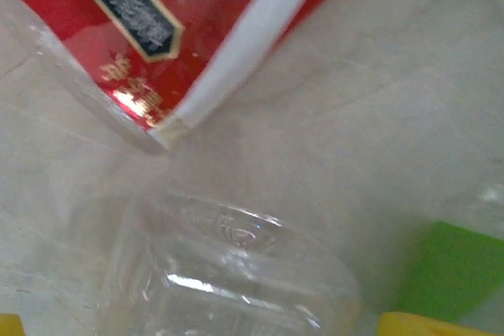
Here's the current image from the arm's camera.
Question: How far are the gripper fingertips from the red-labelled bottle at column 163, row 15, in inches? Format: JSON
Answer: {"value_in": 2.8}

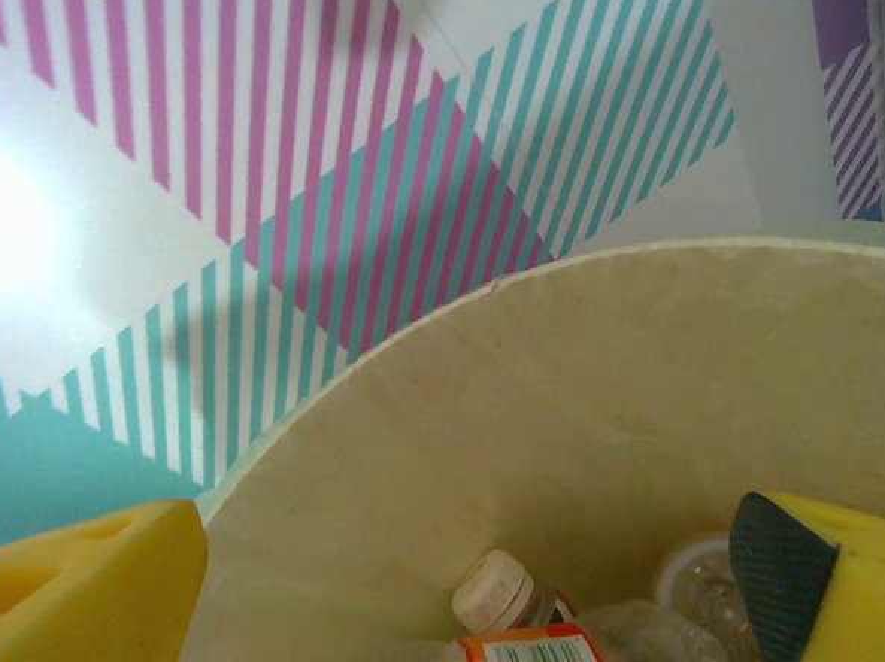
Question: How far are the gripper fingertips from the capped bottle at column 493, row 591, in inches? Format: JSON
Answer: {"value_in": 6.0}

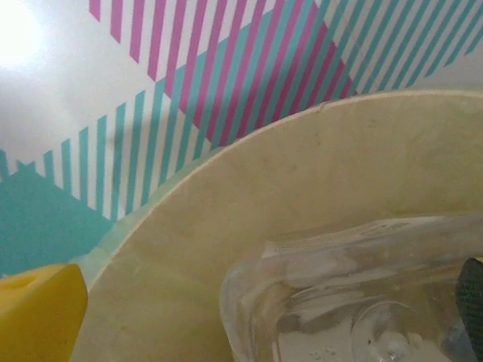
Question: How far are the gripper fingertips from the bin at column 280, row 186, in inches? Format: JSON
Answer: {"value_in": 3.6}

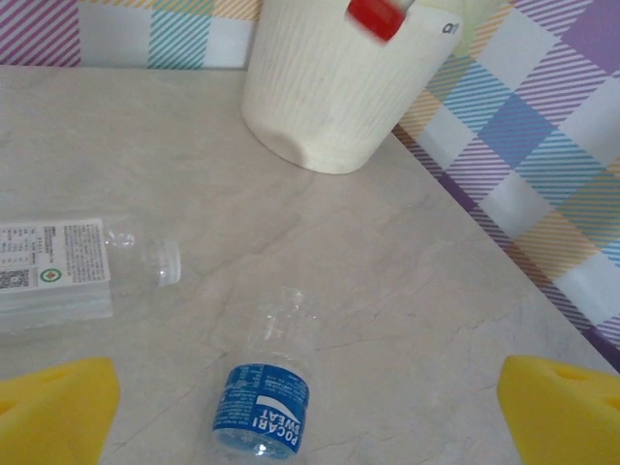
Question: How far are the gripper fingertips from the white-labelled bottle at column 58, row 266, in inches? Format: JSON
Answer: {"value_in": 9.8}

